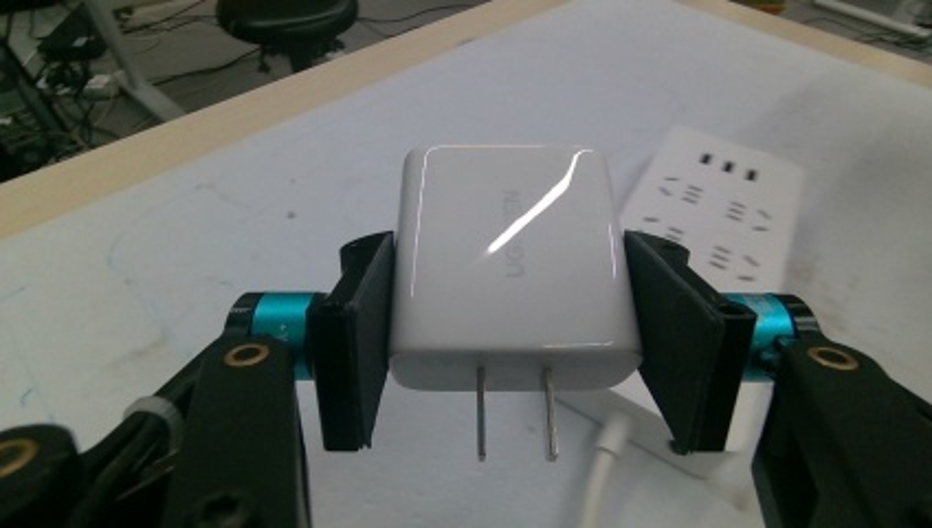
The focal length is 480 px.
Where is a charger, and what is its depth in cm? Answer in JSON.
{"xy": [513, 309], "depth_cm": 9.4}
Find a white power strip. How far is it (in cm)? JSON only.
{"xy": [713, 201], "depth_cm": 27.5}
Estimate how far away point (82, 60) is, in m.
1.526
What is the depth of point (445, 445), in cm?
20.5
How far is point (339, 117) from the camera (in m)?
0.365
